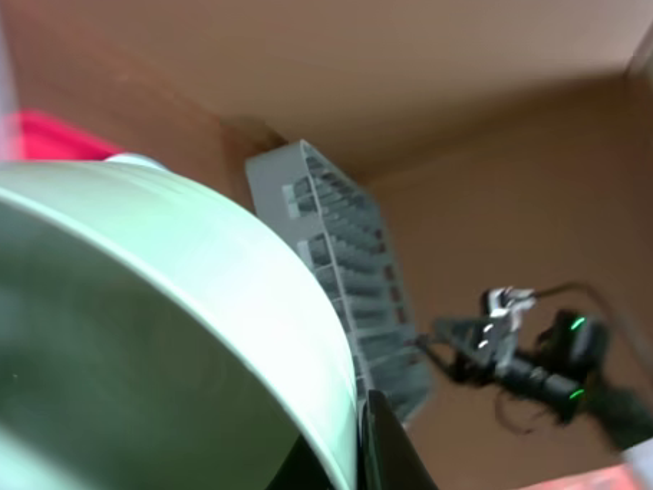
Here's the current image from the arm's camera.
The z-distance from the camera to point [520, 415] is 985 mm.
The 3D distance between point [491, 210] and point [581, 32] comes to 391 mm.
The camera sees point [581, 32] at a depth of 744 mm.
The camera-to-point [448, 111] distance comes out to 901 mm.
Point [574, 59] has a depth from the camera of 827 mm.
